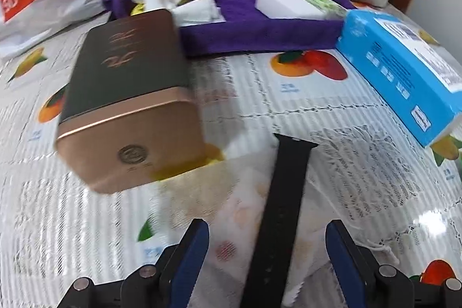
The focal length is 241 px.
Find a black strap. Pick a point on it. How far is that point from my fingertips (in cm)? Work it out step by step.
Where the fingertips would meet: pixel (266, 225), depth ≈ 13.1 cm
Black strap: pixel (277, 239), depth ≈ 12.8 cm
Forward = object depth - fingertip depth = 12.8 - 13.1 = -0.3 cm
Right of the fingertips ≈ 0.6 cm
Down from the fingertips ≈ 0.7 cm
Straight-line distance = √(forward² + right² + down²) = √((-0.3)² + 0.6² + 0.7²) = 1.0 cm
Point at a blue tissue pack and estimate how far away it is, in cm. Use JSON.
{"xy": [404, 67], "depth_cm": 18.0}
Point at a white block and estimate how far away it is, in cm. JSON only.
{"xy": [287, 4], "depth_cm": 24.0}
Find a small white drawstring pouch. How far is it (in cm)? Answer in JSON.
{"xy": [314, 230], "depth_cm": 14.0}
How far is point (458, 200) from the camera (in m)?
0.168
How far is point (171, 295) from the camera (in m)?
0.065
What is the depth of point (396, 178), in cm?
17.1
